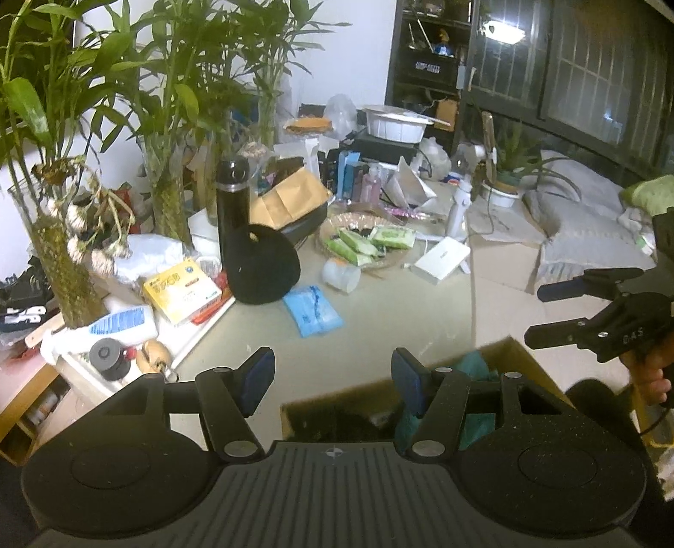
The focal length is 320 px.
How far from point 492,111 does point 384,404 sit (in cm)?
224.0

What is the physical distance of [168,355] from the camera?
1.315 ft

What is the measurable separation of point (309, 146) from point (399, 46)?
880 mm

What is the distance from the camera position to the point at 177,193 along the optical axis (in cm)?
56.1

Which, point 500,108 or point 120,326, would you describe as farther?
point 500,108

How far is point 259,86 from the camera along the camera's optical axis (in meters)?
0.785

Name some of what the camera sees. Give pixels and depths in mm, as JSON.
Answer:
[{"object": "round black pouch", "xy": [262, 265], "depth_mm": 521}, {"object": "blue tissue pack", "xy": [313, 310], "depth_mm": 557}, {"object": "tall black bottle", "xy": [232, 210], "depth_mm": 549}, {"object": "counter", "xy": [379, 321], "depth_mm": 576}, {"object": "small white cup", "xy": [342, 273], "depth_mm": 610}]

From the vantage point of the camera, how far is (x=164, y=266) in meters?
0.523

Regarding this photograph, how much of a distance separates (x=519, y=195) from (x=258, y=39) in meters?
1.852

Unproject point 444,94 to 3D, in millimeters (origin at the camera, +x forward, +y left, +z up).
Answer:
(1332, -536, 898)

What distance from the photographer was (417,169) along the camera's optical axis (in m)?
1.057

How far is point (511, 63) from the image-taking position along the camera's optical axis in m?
1.660

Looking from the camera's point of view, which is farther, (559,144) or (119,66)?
(559,144)

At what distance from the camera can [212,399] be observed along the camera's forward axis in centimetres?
7.7

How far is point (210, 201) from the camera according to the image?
76.9cm

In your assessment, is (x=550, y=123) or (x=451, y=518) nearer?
(x=451, y=518)

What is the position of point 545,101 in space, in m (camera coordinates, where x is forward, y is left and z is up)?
(1.625, -1.468, 1.227)

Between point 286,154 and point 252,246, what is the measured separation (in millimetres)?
481
